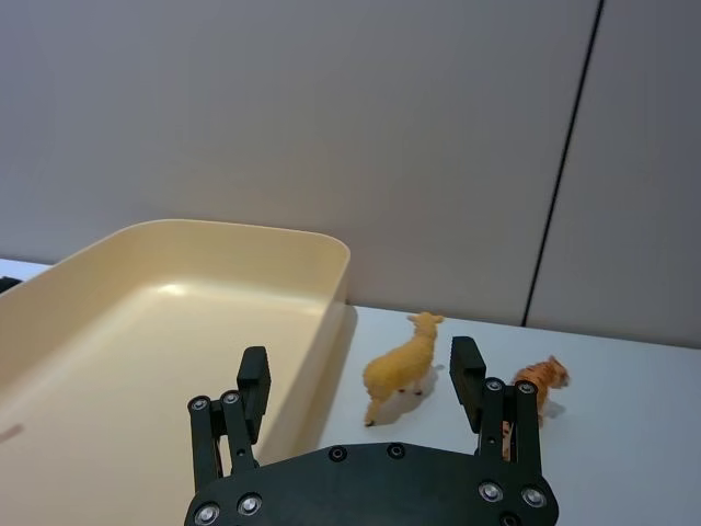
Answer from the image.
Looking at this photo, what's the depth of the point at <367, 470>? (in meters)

It's about 0.11 m away.

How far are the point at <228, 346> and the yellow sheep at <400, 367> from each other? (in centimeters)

~17 cm

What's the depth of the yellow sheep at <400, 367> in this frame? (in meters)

Depth: 0.32 m.

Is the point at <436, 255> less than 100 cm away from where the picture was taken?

yes

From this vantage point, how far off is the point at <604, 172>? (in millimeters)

Roughly 384 mm.

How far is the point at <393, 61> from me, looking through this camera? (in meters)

Maybe 0.37 m.

